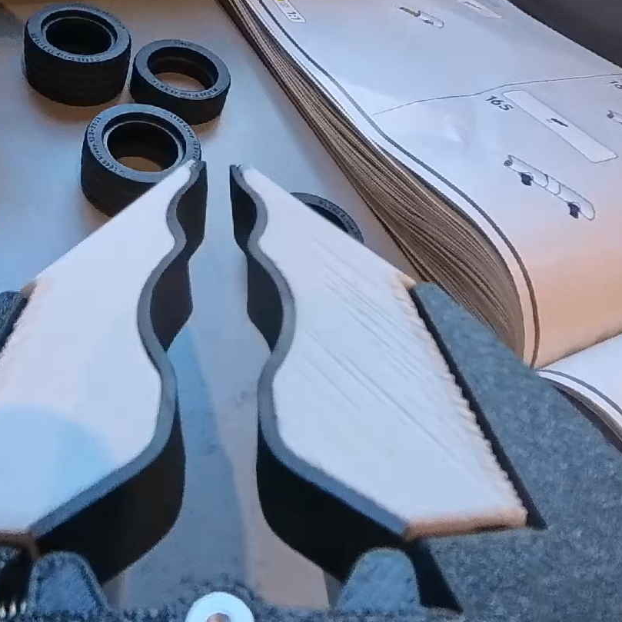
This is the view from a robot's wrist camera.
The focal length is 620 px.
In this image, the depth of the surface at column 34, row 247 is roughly 19.9 centimetres.
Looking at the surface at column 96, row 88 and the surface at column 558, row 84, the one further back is the surface at column 558, row 84.
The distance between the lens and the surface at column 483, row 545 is 6.9 centimetres.
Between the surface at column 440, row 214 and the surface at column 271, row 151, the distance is 7.9 centimetres.
